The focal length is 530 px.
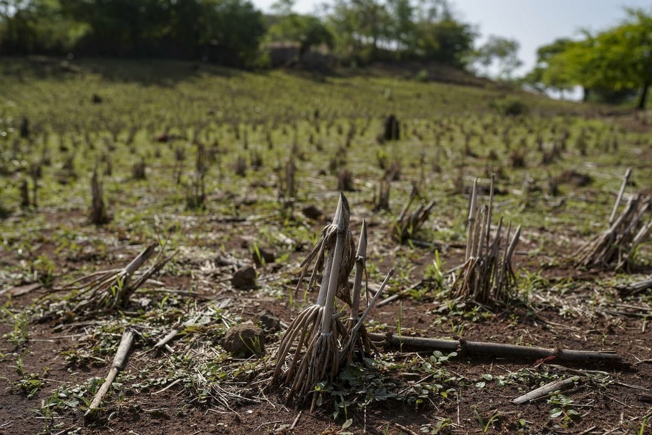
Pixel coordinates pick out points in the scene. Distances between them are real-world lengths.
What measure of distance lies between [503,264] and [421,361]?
1063 millimetres

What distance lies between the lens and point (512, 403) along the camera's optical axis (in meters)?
2.75

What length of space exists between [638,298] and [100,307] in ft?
13.1

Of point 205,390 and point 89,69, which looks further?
point 89,69

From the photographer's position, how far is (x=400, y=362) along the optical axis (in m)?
3.17

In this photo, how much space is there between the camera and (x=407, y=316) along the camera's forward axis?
3.83m

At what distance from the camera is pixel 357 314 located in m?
3.02

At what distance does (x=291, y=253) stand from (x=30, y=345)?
7.88ft

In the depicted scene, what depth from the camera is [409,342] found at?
3277 mm

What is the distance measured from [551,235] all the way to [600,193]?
2450 mm

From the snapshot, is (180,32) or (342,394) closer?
(342,394)

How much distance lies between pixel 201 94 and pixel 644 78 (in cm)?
2019

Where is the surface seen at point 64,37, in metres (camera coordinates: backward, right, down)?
(-32.56, -16.05, -11.03)

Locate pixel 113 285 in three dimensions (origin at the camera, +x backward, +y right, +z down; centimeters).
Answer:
(-397, -160, 51)

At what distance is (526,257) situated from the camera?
499 cm

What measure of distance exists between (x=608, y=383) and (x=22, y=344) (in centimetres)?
366

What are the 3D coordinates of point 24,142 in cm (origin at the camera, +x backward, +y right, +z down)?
(-1289, -734, -182)

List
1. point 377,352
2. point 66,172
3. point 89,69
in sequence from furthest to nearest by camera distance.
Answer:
point 89,69 > point 66,172 > point 377,352

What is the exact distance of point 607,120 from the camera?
60.4 feet

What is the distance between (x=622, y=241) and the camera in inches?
175

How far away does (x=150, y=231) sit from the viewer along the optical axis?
597 cm

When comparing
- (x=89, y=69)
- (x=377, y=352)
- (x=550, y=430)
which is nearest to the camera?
(x=550, y=430)

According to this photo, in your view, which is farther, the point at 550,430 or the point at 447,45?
the point at 447,45
